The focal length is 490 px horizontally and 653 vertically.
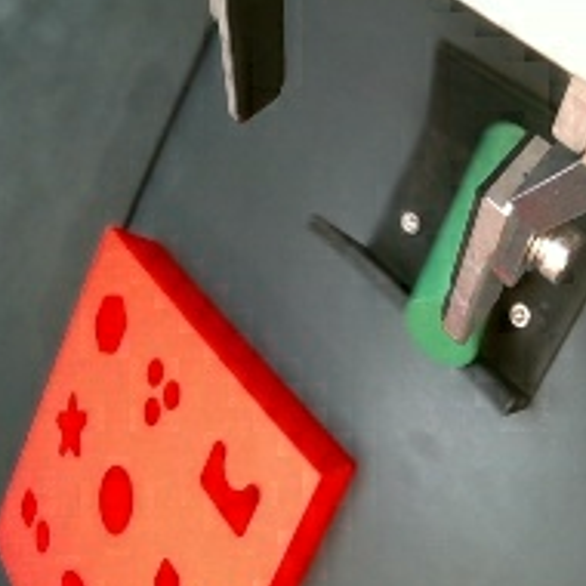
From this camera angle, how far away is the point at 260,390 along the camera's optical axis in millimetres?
308

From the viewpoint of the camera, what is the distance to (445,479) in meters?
0.277

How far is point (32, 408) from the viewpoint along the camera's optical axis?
1.540ft

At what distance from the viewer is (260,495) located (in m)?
0.284

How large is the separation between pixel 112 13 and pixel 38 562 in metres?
0.330

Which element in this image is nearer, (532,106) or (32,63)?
(532,106)

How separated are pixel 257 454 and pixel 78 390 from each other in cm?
17.1

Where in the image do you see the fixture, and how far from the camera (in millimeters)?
(417, 183), 296 millimeters

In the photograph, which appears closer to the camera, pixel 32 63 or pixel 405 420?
pixel 405 420

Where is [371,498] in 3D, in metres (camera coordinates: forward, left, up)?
(0.299, -0.049, -0.096)

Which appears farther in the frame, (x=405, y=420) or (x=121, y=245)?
(x=121, y=245)

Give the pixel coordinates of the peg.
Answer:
(454, 260)

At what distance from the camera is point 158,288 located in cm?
34.5

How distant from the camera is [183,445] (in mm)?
318

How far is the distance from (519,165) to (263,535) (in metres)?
0.226

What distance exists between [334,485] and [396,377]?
2.44 inches

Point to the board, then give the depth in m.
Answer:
[161, 476], 0.325 m

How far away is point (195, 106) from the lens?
0.415 m

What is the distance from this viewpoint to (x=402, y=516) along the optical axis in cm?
28.8

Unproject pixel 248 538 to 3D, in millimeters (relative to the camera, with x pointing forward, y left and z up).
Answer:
(285, 26, -108)
